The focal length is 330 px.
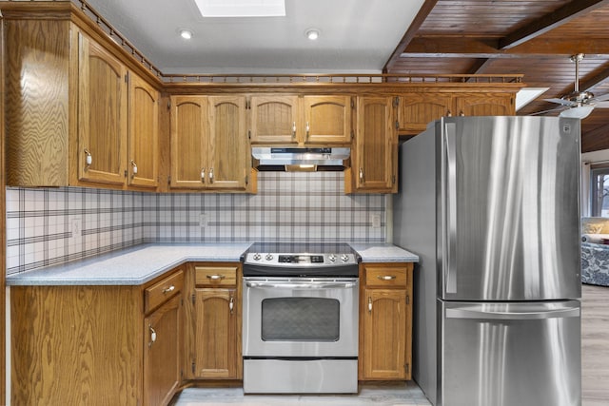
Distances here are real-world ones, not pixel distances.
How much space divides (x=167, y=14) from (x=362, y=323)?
98.4 inches

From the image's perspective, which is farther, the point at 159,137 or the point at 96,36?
the point at 159,137

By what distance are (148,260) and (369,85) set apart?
2.05 meters

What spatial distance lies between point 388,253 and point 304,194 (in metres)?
0.96

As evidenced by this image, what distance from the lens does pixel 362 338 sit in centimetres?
229

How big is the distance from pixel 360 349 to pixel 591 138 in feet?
24.0

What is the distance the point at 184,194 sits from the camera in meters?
3.03

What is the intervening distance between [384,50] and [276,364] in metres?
2.55

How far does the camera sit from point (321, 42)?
2.63 metres

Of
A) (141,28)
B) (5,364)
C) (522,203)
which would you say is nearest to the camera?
(5,364)

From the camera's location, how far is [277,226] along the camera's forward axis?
3.04m

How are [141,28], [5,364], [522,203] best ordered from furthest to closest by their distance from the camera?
[141,28] → [522,203] → [5,364]

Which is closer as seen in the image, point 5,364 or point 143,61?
point 5,364

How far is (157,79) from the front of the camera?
2.50m

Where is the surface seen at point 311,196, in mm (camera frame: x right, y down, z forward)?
(65, -61, 3035)

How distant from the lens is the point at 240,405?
2.15 meters

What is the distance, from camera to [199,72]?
306 centimetres

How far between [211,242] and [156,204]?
2.01ft

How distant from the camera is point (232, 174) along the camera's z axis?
2.65 metres

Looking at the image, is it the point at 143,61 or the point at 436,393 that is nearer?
the point at 436,393

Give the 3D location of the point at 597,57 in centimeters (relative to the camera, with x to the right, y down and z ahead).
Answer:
(323, -161, 367)

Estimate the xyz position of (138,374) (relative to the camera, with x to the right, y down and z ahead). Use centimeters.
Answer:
(-83, 85, 166)

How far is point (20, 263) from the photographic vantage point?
1.69 meters
